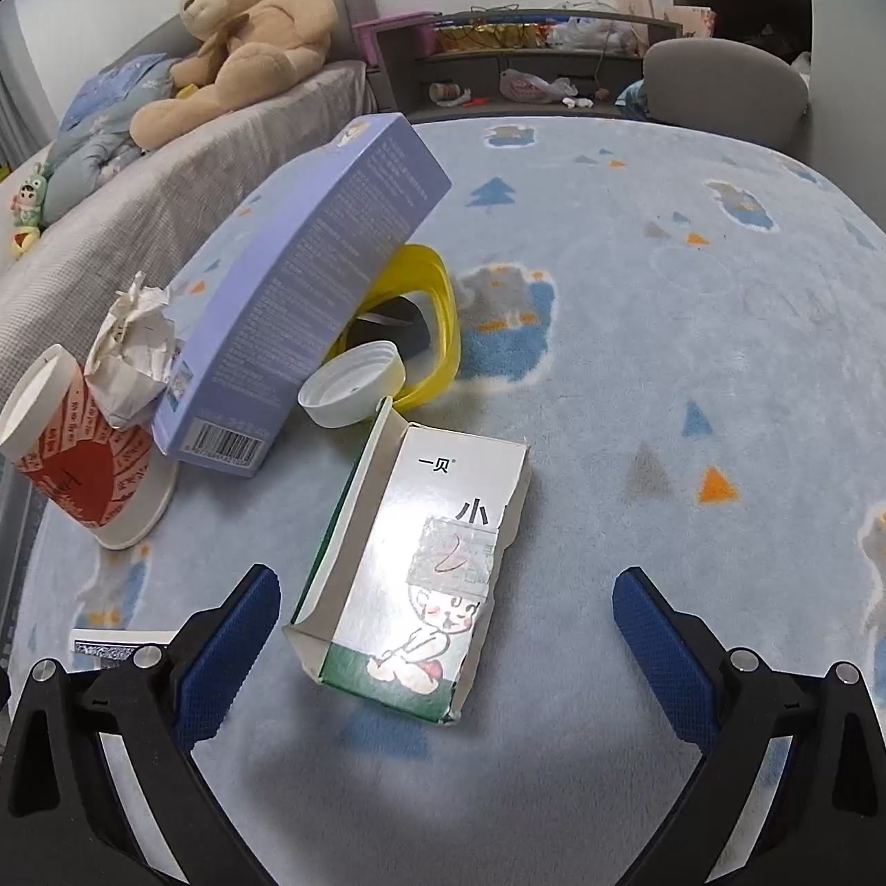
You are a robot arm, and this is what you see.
Compared with panning right, does panning the camera left carry more or less chance of the tilted purple box @ [303, 294] blocking the middle of the view?
Answer: more
Using clock directions with 12 straight ahead, is the tilted purple box @ [303, 294] nearer 9 o'clock or 3 o'clock for someone in front of the camera facing it?
Answer: 3 o'clock
